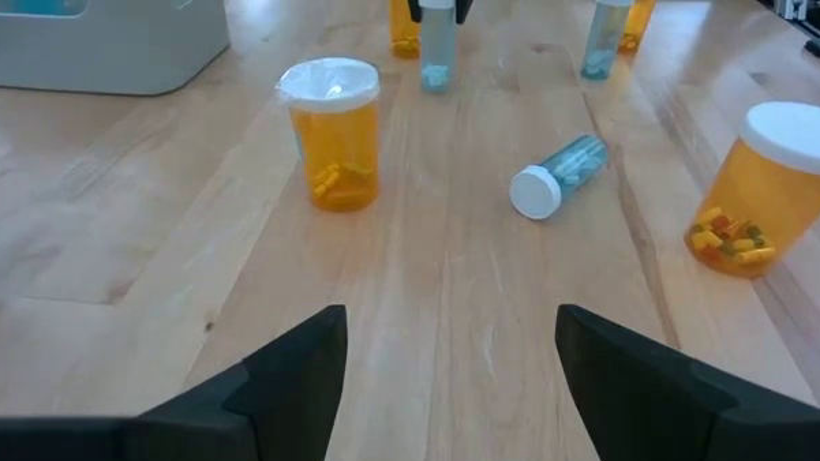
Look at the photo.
How far is the pale blue bottle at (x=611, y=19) from the fingertips along the camera's axes (x right, y down, z forward)? Express x, y, z in mm as the signed offset from the fingertips to it.
=> (134, -188, 211)
